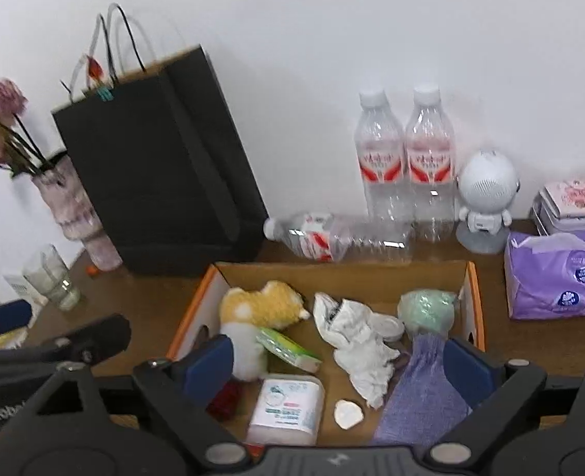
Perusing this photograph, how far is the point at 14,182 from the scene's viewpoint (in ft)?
2.603

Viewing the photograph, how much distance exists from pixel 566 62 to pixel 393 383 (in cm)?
43.9

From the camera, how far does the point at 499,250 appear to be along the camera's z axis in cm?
47.8

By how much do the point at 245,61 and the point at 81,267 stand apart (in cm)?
56.3

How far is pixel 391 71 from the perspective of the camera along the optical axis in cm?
43.5

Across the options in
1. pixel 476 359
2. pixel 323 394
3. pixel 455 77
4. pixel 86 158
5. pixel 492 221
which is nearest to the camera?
pixel 476 359

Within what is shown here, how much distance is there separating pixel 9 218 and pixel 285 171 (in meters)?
0.888

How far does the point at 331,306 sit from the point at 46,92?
25.41 inches

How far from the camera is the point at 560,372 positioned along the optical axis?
323 millimetres

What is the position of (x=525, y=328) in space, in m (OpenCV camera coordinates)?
(0.269, 0.105, 0.378)

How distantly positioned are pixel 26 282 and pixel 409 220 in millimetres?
1291

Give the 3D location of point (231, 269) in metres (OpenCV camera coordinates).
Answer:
(-0.081, 0.041, 0.502)

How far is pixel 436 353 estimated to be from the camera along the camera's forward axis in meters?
0.349

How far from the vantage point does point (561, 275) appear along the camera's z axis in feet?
1.151

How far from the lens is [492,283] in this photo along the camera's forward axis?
17.47 inches

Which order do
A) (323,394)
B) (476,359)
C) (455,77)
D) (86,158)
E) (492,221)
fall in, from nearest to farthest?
(476,359)
(323,394)
(455,77)
(492,221)
(86,158)

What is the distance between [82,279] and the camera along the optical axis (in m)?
0.707

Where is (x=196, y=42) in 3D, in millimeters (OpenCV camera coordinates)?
(-139, -268, 471)

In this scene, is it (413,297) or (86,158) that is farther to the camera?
(86,158)

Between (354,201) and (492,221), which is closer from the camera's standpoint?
(492,221)

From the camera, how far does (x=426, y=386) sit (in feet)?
1.082

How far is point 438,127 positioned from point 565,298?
0.823ft

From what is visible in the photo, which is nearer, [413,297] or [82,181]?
[413,297]
